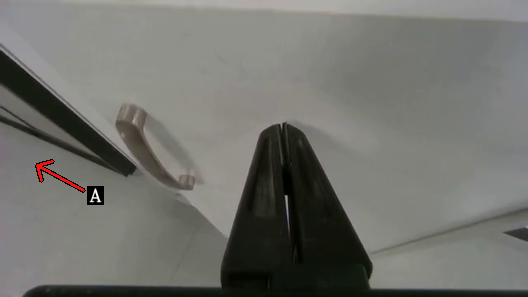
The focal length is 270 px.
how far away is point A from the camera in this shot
1180 millimeters.
